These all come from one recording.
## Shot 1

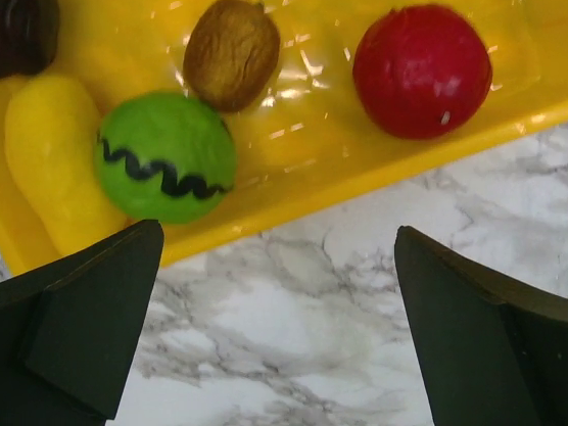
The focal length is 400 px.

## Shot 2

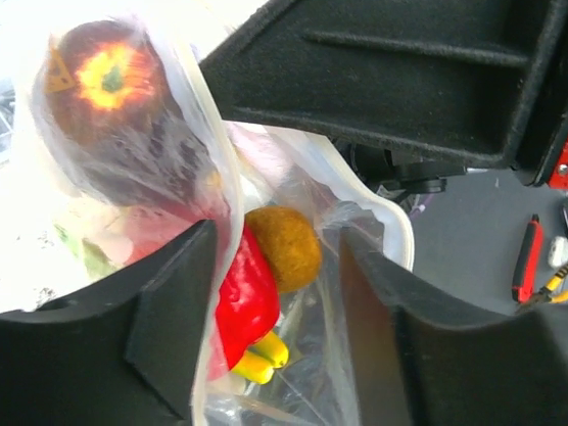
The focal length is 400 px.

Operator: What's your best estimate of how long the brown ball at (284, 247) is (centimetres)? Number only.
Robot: 5
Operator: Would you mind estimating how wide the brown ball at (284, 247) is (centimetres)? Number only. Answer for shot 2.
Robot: 3
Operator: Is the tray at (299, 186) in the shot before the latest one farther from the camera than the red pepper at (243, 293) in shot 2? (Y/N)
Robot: Y
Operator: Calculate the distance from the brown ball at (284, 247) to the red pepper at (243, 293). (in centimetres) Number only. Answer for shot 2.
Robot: 3
